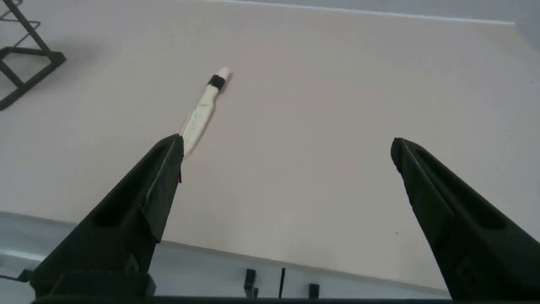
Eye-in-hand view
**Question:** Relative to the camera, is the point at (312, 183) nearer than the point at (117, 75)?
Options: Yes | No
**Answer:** Yes

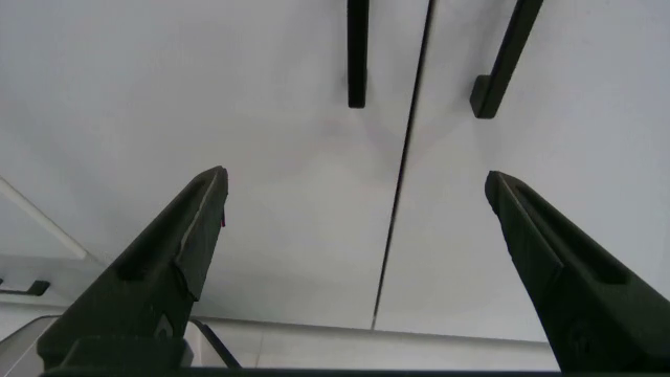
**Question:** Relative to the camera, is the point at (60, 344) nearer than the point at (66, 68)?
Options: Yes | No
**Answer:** Yes

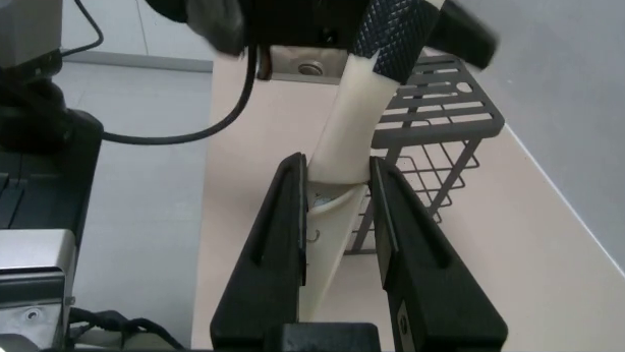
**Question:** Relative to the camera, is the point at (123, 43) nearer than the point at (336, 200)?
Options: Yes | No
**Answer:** No

